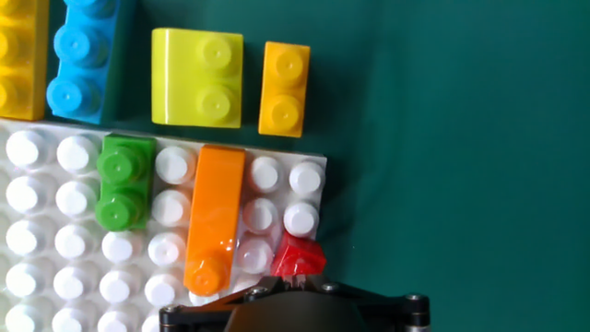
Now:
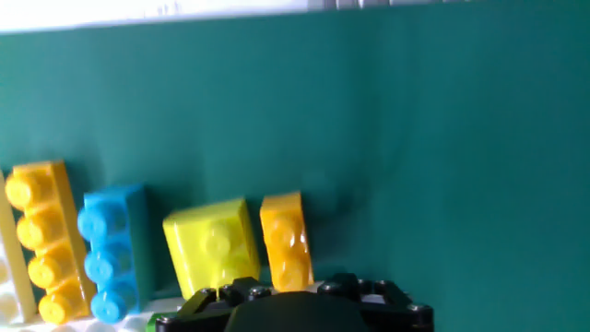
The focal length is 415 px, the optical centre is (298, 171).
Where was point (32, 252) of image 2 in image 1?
out of view
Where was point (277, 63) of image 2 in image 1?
out of view
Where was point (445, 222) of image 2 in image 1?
[433, 122]
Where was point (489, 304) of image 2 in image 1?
[451, 217]
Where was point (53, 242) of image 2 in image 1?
[18, 16]
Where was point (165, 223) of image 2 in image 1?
[156, 29]
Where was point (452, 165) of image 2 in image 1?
[454, 65]
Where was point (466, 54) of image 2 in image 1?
out of view
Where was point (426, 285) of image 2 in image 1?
[399, 184]
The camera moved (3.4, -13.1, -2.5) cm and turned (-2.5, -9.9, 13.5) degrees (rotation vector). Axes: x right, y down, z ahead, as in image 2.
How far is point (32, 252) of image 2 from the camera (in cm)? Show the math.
Same point in image 1: out of view, so can't triangulate
Estimated depth ≈ 36.0 cm
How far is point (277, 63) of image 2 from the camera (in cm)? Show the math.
Same point in image 1: out of view, so can't triangulate
Estimated depth ≈ 32.6 cm
